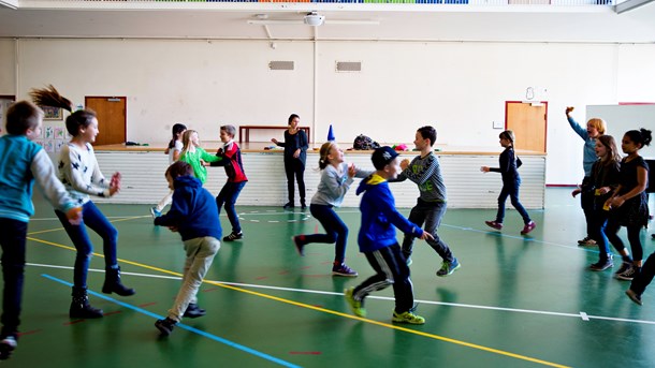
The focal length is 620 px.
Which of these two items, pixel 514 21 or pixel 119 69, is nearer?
pixel 514 21

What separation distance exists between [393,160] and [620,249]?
3167 mm

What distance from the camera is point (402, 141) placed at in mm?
17594

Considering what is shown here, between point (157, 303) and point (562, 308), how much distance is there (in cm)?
347

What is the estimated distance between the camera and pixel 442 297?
5605mm

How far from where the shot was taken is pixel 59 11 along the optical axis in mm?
14172

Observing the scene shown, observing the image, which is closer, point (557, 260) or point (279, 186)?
point (557, 260)

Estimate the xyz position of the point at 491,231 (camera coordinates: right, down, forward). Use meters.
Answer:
(2.51, 0.72, 9.52)

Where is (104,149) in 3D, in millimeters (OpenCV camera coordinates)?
(-4470, -689, 12453)

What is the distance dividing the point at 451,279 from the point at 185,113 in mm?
13027

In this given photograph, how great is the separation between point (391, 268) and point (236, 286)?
6.13ft

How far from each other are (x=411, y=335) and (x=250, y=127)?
13.7 metres

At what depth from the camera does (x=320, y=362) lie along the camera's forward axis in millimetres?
4012

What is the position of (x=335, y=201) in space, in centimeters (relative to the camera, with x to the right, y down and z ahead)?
(8, 17, 619)

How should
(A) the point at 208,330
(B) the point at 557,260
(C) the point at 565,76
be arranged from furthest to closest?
1. (C) the point at 565,76
2. (B) the point at 557,260
3. (A) the point at 208,330

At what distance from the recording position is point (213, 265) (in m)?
6.77

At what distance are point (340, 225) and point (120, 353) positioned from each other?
2.69m

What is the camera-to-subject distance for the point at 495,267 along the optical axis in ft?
22.7

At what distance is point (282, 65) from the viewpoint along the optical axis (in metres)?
17.5

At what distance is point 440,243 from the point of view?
6176 mm

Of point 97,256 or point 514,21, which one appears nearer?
point 97,256

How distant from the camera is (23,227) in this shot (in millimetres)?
3908

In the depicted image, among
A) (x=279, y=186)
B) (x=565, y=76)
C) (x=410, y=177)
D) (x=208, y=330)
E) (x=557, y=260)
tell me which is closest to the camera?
(x=208, y=330)
